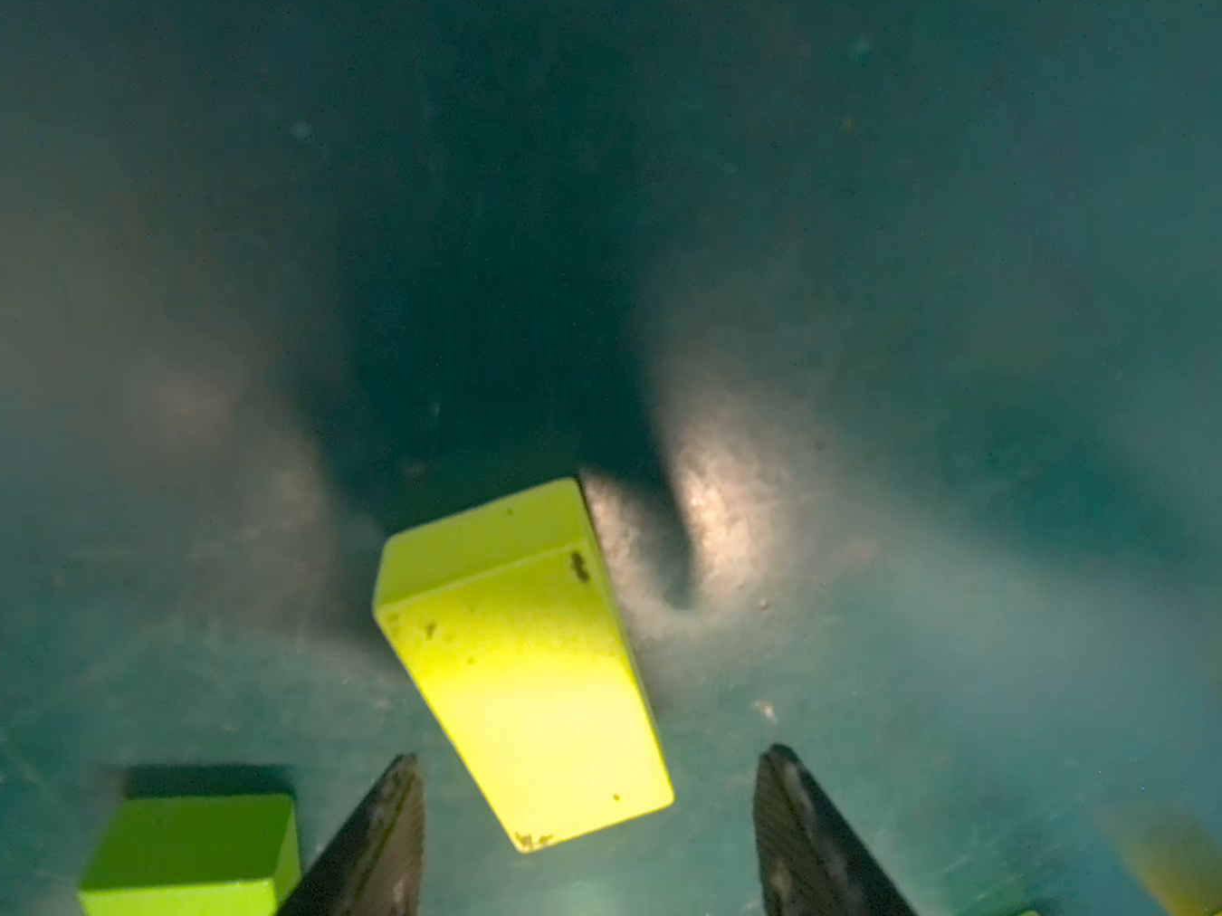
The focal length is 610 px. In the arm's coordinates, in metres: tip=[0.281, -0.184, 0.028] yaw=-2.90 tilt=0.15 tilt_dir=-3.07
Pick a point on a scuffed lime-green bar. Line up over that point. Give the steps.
Scuffed lime-green bar: at (527, 668)
Spot straight below the gripper: (579, 744)
Gap right in the image: about -0.008 m
Gap up in the image: about 0.017 m
Image right, in the arm's axes = (cos(yaw), sin(yaw)) = (cos(-2.90), sin(-2.90)) = (-0.971, -0.239)
Image up, in the arm's axes = (-sin(yaw), cos(yaw)) = (0.239, -0.971)
Move = gap right * image right + gap up * image up = -0.008 * (-0.971, -0.239) + 0.017 * (0.239, -0.971) = (0.012, -0.015) m
New position = tip + move = (0.281, -0.184) + (0.012, -0.015) = (0.293, -0.199) m
Distance to move = sqrt(0.012^2 + (-0.015)^2) = 0.019 m
Lined up to begin with (within 0.02 m)? 0.019 < 0.02, so yes
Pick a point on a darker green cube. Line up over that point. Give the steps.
Darker green cube: at (192, 851)
Spot straight below the gripper: (579, 744)
Gap right in the image: about -0.068 m
Gap up in the image: about -0.021 m
Image right, in the arm's axes = (cos(yaw), sin(yaw)) = (cos(-2.90), sin(-2.90)) = (-0.971, -0.239)
Image up, in the arm's axes = (-sin(yaw), cos(yaw)) = (0.239, -0.971)
Move = gap right * image right + gap up * image up = -0.068 * (-0.971, -0.239) + (-0.021) * (0.239, -0.971) = (0.061, 0.037) m
New position = tip + move = (0.281, -0.184) + (0.061, 0.037) = (0.342, -0.147) m
Distance to move = sqrt(0.061^2 + 0.037^2) = 0.071 m
Lined up to begin with (within 0.02 m)? 0.071 >= 0.02, so no
